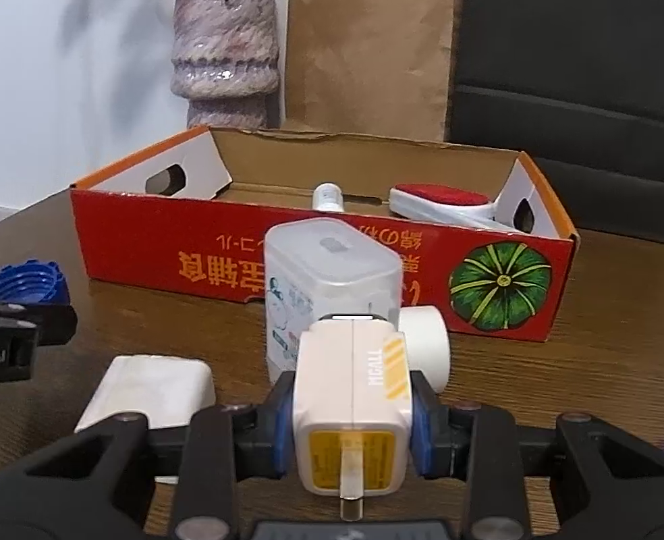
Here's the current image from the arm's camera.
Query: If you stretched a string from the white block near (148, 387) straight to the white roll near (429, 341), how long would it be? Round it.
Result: 0.13 m
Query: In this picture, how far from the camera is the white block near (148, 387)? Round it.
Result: 0.20 m
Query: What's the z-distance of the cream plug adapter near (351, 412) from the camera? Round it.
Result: 0.12 m
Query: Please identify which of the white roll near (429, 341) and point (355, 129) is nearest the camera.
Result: the white roll near (429, 341)
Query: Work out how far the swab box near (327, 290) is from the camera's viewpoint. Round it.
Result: 0.18 m
